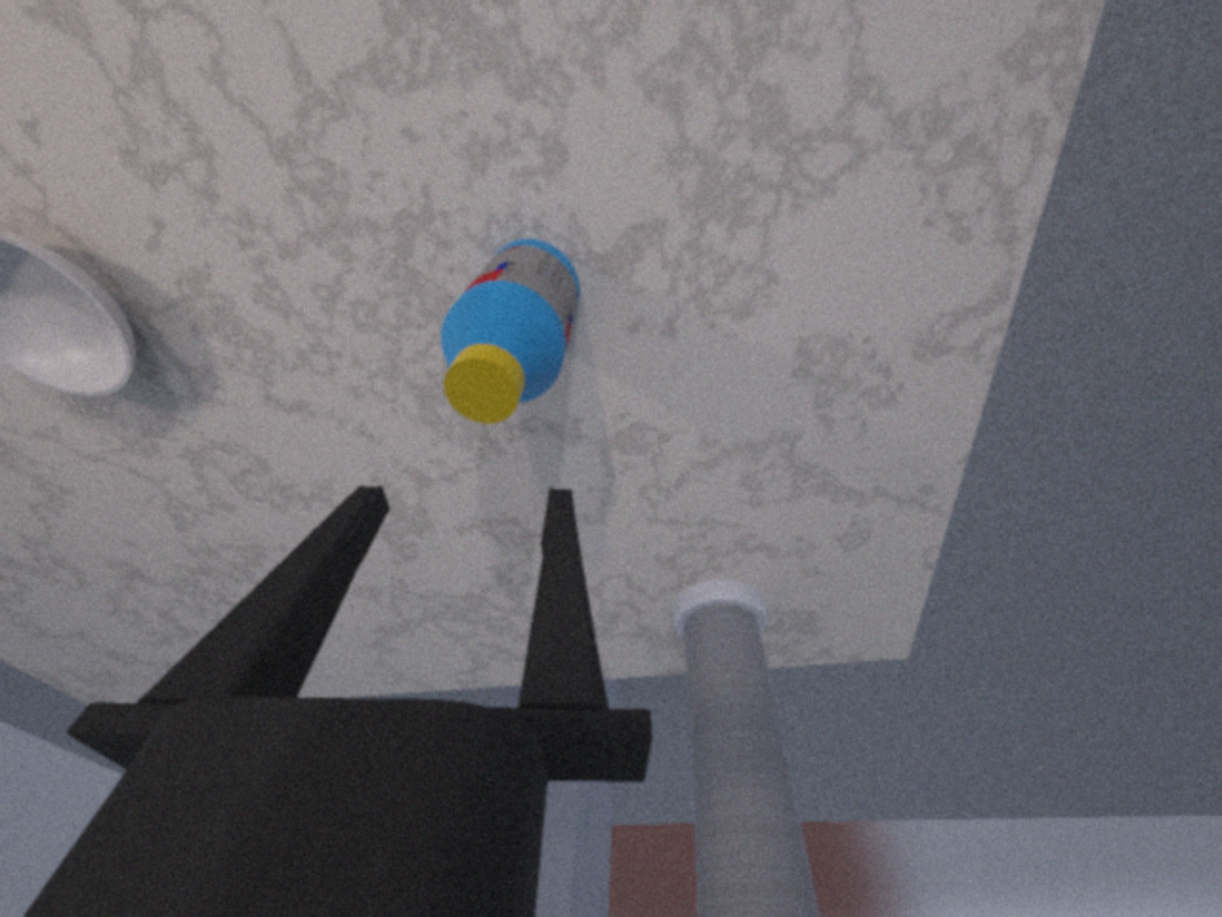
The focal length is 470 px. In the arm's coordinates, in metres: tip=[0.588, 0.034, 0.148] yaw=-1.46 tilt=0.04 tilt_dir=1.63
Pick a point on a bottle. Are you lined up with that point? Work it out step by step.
Bottle: at (510, 331)
Where the gripper would land: (502, 415)
Error right in the image ≈ 0.002 m
Error up in the image ≈ 0.026 m
Image right, in the arm's axes = (cos(yaw), sin(yaw)) = (cos(-1.46), sin(-1.46)) = (0.111, -0.994)
Image up, in the arm's axes = (-sin(yaw), cos(yaw)) = (0.994, 0.111)
Move = error right · image right + error up · image up = 0.002 · (0.111, -0.994) + 0.026 · (0.994, 0.111) = (0.026, 0.001) m
Goal = tip + move = (0.588, 0.034) + (0.026, 0.001) = (0.614, 0.035) m
Distance to move = √(0.026² + 0.001²) = 0.026 m
Lined up (within 0.02 m)? 0.026 ≥ 0.02, so no
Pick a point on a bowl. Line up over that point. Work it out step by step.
Bowl: at (60, 323)
Where the gripper would land: (502, 415)
Error right in the image ≈ -0.318 m
Error up in the image ≈ -0.023 m, ignoring height (the point only appears above the landing spot because of the viewpoint)
Image right, in the arm's axes = (cos(yaw), sin(yaw)) = (cos(-1.46), sin(-1.46)) = (0.111, -0.994)
Image up, in the arm's axes = (-sin(yaw), cos(yaw)) = (0.994, 0.111)
Move = error right · image right + error up · image up = -0.318 · (0.111, -0.994) + (-0.023) · (0.994, 0.111) = (-0.058, 0.314) m
Goal = tip + move = (0.588, 0.034) + (-0.058, 0.314) = (0.530, 0.348) m
Distance to move = √((-0.058)² + 0.314²) = 0.319 m
Lined up before moving (within 0.02 m)? 0.319 ≥ 0.02, so no
